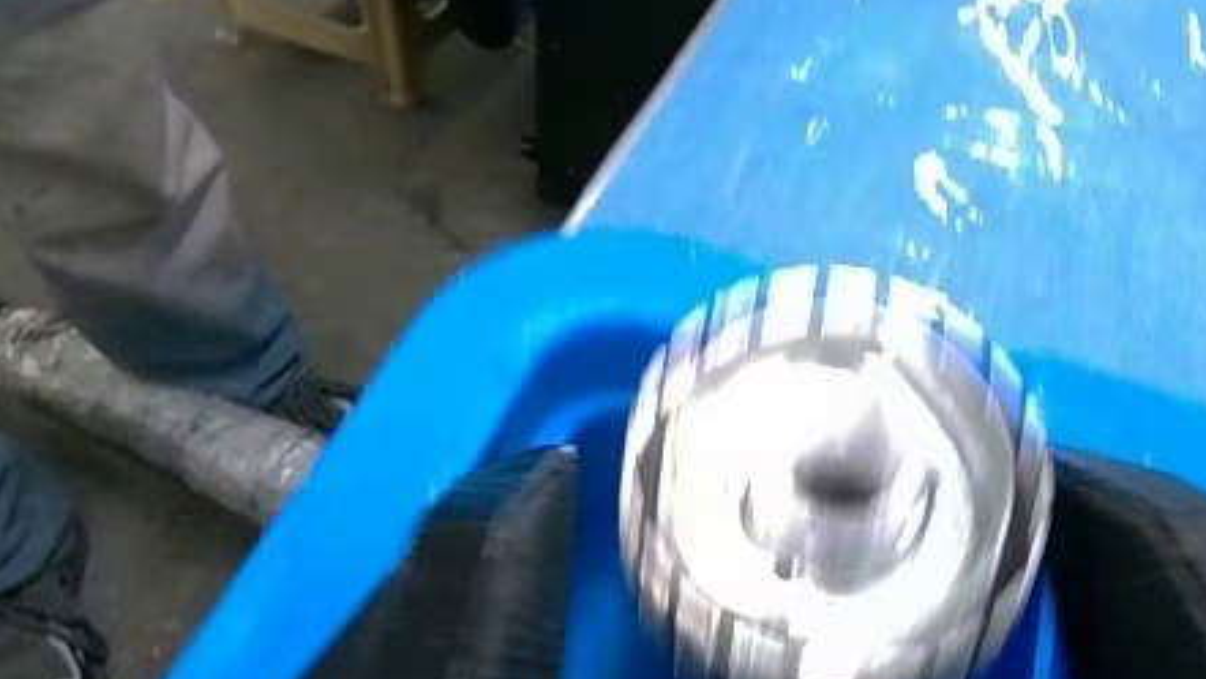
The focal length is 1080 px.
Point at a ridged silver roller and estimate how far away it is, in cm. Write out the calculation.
Location: (839, 500)
Endpoints: (623, 492), (1051, 492)
Apparent span = 1051 - 623 = 428 px
Actual span ≈ 3.9 cm
Depth = focal length * actual span / apparent span = 1080 * 3.9 / 428 = 9.8 cm
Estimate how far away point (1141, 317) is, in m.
0.207
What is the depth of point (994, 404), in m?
0.097
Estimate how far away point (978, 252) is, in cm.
21.4
